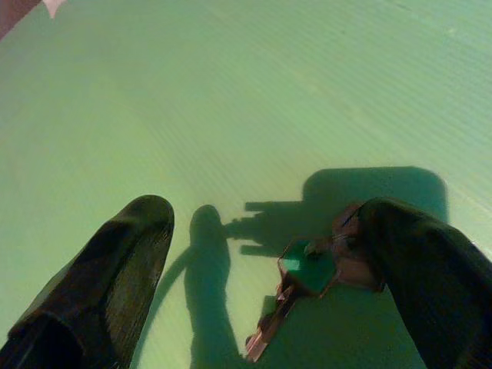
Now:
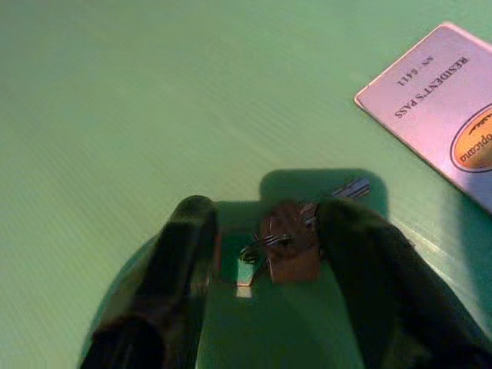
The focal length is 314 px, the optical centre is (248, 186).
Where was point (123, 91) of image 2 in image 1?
[242, 65]
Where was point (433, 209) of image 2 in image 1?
out of view
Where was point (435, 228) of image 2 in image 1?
out of view
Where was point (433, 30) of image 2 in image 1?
out of view
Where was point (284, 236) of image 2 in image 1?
moved
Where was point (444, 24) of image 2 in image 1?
out of view
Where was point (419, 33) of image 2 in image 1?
out of view
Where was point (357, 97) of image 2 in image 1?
out of view
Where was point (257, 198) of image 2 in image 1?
moved
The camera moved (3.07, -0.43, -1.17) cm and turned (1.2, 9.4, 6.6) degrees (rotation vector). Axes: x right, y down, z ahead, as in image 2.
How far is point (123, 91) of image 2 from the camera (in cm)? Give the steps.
Match in image 1: (242, 65)
Lens distortion: small
Corrected for the turn = (242, 65) rotated by (-1.2, -9.4, -6.6) degrees = (176, 75)
Parallax in x = 176 − 123 = 53 px
Pixels from centre = 176 − 248 = -72 px
Depth = (focal length × move right − pixels from centre × move ahead) ÷ parallax = (314 × 3.07 − (-72) × (-1.17)) ÷ 53 = (963.98 − 84.24) ÷ 53 = 879.74 ÷ 53 = 16.6 cm
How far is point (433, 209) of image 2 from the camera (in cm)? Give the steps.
Match in image 1: out of view, so can't triangulate
Estimated depth ≈ 10.8 cm
